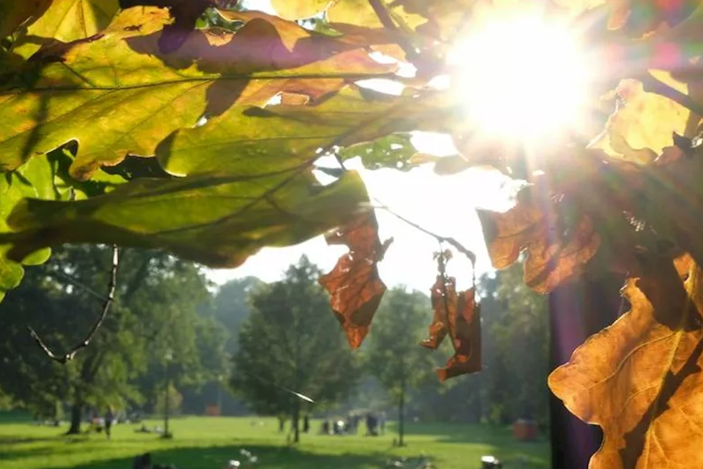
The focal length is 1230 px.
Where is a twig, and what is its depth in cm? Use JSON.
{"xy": [95, 324], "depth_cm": 73.3}
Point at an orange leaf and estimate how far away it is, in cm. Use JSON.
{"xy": [356, 276], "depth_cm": 50.2}
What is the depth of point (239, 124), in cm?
44.0
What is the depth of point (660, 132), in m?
0.504
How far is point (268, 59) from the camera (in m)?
0.471
